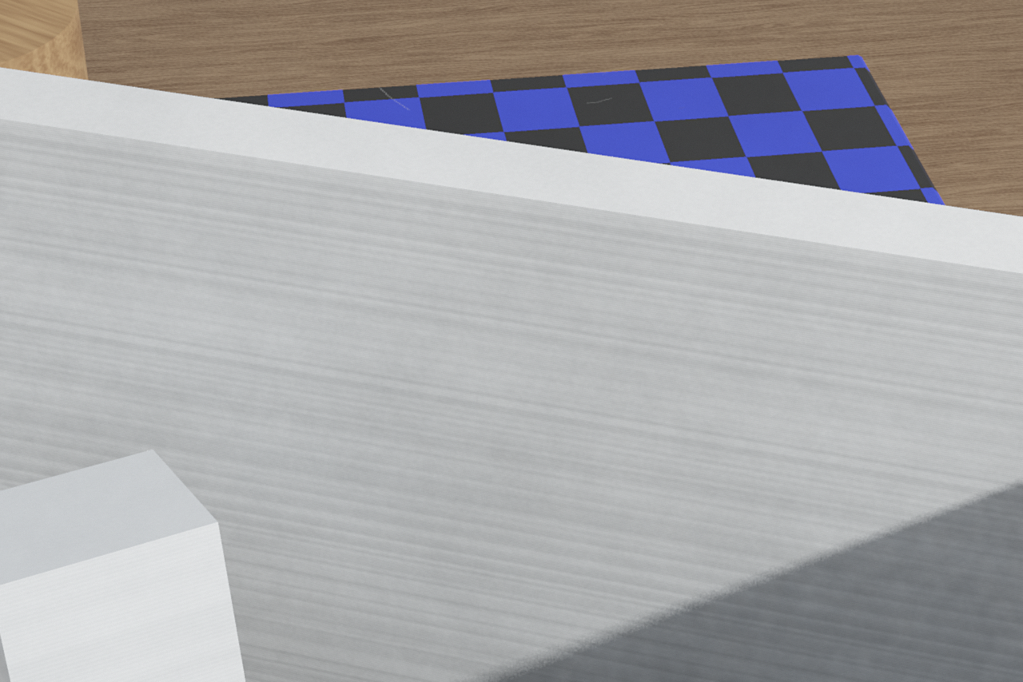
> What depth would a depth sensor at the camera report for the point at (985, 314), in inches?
10.5 inches
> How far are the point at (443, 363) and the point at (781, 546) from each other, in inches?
2.3 inches
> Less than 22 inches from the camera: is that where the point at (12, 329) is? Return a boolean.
true
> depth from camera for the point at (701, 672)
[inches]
12.6 inches
